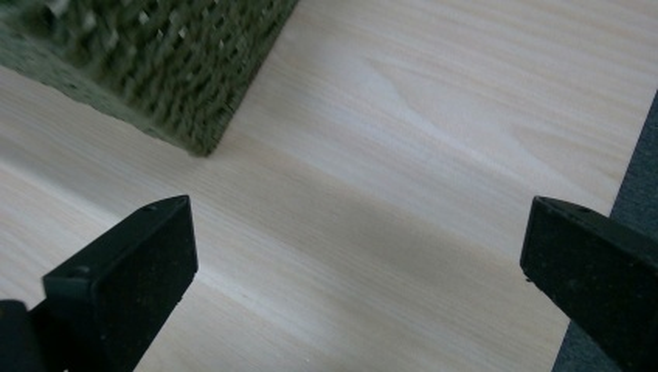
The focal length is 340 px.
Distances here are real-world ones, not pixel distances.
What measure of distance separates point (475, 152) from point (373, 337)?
106mm

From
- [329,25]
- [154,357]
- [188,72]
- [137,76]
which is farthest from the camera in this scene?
[329,25]

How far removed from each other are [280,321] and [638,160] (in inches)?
34.54

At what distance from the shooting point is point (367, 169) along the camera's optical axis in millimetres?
178

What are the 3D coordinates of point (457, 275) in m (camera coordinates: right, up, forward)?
(0.063, -0.044, 0.164)

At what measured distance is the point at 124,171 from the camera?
19.1 centimetres

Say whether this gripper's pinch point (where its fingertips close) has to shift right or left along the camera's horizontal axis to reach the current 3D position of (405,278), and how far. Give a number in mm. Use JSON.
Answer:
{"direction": "right", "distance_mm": 29}

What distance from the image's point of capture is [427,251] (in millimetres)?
167

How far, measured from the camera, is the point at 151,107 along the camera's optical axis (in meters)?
0.13

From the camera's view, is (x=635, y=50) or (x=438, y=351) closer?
(x=438, y=351)

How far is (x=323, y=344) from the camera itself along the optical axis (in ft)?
0.54

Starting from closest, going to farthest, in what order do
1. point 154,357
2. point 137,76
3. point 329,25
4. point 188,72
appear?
point 137,76 < point 188,72 < point 154,357 < point 329,25

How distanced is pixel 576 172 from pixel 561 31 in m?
0.08

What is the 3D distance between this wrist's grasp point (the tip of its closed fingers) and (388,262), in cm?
6.7

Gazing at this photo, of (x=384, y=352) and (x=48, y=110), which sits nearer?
(x=384, y=352)

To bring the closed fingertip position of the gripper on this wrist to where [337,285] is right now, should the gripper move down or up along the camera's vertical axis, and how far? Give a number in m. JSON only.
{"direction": "down", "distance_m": 0.044}

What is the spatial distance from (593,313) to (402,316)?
0.10 m

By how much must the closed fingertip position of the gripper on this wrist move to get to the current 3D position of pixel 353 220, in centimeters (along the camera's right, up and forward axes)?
(0.4, -1.2, 6.1)

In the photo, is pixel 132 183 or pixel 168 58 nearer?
pixel 168 58

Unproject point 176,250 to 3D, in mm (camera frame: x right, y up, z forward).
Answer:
(-36, -15, 80)

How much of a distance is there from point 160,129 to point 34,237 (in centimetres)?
11.7

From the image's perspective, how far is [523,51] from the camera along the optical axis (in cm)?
18.3

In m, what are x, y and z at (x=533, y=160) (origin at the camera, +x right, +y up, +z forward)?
(0.104, 0.013, 0.171)

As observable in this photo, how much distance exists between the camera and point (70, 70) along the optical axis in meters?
0.10

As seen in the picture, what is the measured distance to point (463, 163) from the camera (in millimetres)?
174

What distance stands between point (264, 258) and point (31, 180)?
0.15 meters

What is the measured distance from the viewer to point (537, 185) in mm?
168
